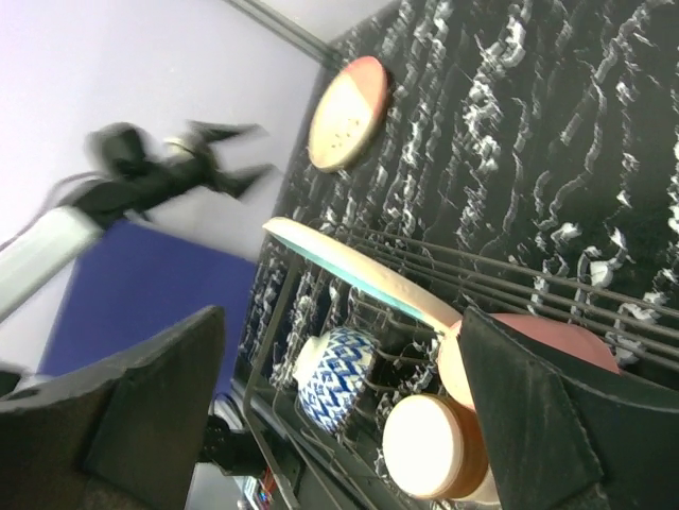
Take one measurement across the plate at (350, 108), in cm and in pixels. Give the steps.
True size ≈ 20.2 cm
Opposite edges: (319, 168), (377, 60)
Apparent size = sqrt((377 - 319)^2 + (168 - 60)^2) = 123 px
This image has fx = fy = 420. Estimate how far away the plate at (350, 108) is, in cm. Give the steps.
Depth = focal length * true size / apparent size = 420 * 20.2 / 123 = 69.0 cm
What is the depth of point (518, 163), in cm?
41.7
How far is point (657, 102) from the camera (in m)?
0.326
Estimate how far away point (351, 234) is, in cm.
62.4
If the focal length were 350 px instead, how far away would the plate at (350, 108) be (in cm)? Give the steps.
Depth = focal length * true size / apparent size = 350 * 20.2 / 123 = 57.5 cm
